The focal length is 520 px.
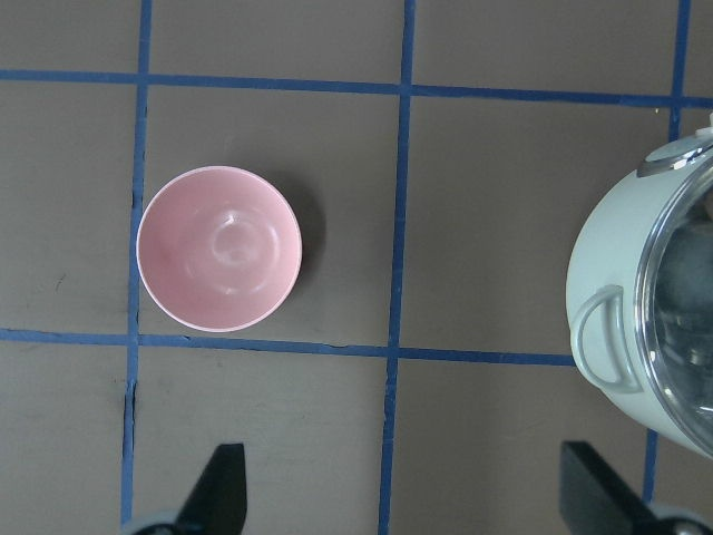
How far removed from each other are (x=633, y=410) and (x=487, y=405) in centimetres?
12.3

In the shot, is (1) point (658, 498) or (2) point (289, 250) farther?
(1) point (658, 498)

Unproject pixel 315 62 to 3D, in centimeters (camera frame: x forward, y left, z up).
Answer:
(46.7, 4.1, 18.5)

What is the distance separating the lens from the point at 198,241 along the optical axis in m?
0.47

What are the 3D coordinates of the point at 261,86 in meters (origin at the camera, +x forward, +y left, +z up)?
(0.468, 0.091, 0.164)

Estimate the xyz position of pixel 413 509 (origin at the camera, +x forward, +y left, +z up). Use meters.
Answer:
(0.475, -0.048, -0.225)

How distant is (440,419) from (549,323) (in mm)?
132

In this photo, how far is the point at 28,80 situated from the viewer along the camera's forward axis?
1.553 feet

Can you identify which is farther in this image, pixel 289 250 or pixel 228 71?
pixel 228 71

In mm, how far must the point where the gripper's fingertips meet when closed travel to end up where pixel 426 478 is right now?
345

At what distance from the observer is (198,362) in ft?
1.56

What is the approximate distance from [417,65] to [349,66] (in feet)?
0.20

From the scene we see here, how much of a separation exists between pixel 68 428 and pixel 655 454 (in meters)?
0.54

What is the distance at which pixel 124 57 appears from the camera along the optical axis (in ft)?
1.54

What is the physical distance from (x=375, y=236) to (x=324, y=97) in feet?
0.44

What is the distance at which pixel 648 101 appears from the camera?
0.46 meters

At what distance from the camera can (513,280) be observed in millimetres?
468

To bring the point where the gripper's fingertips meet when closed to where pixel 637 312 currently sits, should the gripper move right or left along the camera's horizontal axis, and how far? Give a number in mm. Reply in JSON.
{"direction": "right", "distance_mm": 168}

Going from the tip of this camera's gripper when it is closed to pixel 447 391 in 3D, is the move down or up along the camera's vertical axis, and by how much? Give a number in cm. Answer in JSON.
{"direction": "down", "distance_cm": 5.6}

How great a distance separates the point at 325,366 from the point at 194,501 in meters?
0.36

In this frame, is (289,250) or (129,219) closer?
(289,250)

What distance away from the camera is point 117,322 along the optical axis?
477 mm

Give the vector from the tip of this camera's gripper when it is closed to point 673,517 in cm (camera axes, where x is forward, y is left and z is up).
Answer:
(-5.6, -5.2, 0.7)

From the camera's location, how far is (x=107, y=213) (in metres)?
0.47

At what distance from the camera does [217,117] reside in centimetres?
47.0
